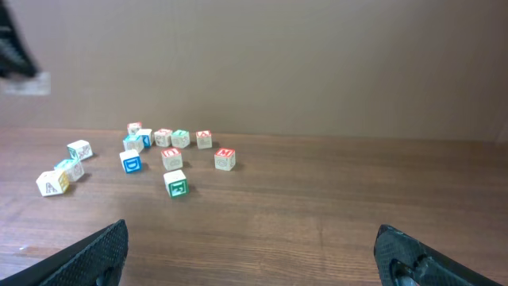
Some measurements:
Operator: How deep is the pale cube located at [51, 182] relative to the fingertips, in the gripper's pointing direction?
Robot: To be level with the pale cube located at [51, 182], the gripper must still advance 27.0 centimetres.
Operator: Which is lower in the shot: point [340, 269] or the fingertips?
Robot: In the shot, point [340, 269] appears lower than the fingertips.
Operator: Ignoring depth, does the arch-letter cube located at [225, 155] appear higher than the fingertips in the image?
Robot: Yes.
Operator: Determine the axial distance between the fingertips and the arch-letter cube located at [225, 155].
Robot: Along where the gripper points, the separation between its tips and the arch-letter cube located at [225, 155] is 35.5 centimetres.
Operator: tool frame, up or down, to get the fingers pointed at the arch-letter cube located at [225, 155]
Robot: To aim directly at the arch-letter cube located at [225, 155], the end effector must shift, in its own frame, down.
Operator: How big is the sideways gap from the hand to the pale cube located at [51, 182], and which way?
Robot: Lining my fingers up with the pale cube located at [51, 182] takes a sideways move of 32.1 centimetres to the left.
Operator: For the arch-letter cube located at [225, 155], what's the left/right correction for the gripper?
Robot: Measured left/right from the fingertips, the arch-letter cube located at [225, 155] sits 5.2 centimetres to the left.
